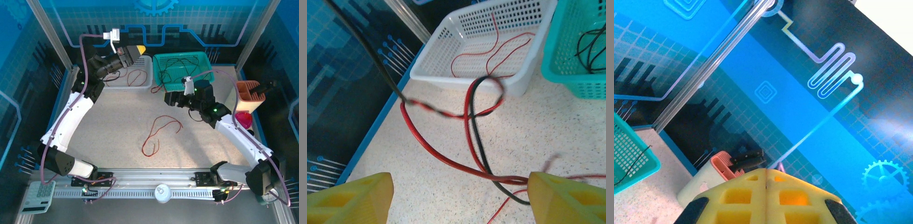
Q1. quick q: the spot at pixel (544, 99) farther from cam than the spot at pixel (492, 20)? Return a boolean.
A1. False

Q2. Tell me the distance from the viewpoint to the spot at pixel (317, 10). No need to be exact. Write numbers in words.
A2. Fifty-six centimetres

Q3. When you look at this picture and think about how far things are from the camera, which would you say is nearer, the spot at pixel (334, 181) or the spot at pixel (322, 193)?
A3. The spot at pixel (322, 193)

